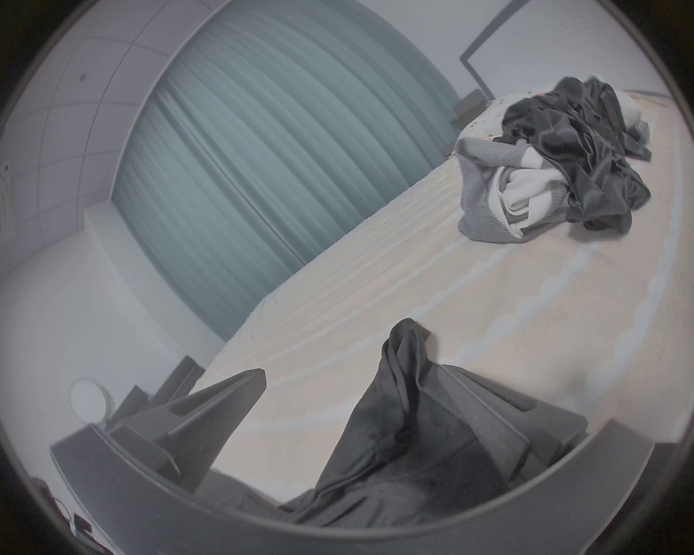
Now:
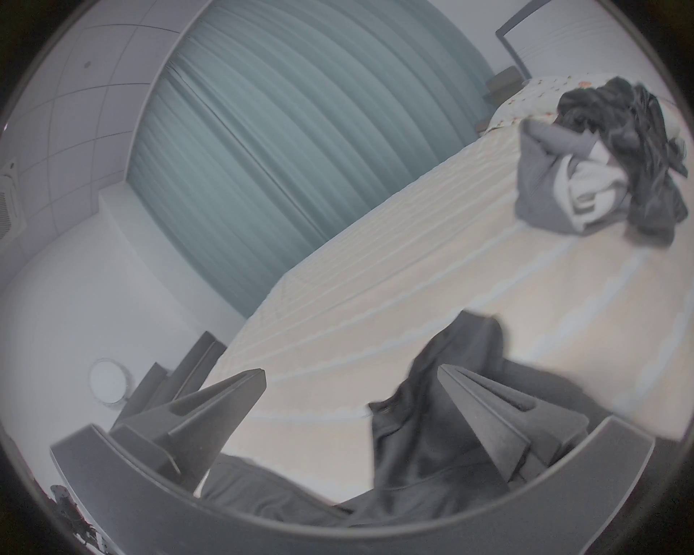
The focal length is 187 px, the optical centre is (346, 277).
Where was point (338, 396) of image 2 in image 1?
[291, 406]
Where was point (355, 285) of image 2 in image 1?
[319, 306]
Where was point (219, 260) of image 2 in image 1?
[199, 284]
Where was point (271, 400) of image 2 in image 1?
hidden
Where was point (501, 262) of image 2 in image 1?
[440, 276]
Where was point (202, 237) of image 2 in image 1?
[183, 261]
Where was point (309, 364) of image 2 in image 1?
[272, 380]
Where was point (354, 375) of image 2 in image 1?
[306, 387]
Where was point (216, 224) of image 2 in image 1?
[197, 248]
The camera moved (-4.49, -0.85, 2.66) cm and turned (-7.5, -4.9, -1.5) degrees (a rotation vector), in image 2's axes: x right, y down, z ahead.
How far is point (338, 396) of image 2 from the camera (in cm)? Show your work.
In image 1: (291, 406)
Lens distortion: too large to triangulate
Depth by eye ≈ 20.0 cm
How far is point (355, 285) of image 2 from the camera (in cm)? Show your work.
In image 1: (319, 306)
Lens distortion: small
Corrected for the turn = (319, 306) rotated by (7.5, 4.9, 1.5) degrees = (335, 281)
Shift in x = 335 − 355 = -20 px
Pixels from centre = 335 − 346 = -11 px
Depth = (focal length × move right − pixels from centre × move ahead) / shift = (187 × (-4.49) − (-11) × 2.66) / (-20) = (-839.63 − (-29.26)) / (-20) = -810.37 / (-20) = 40.5 cm
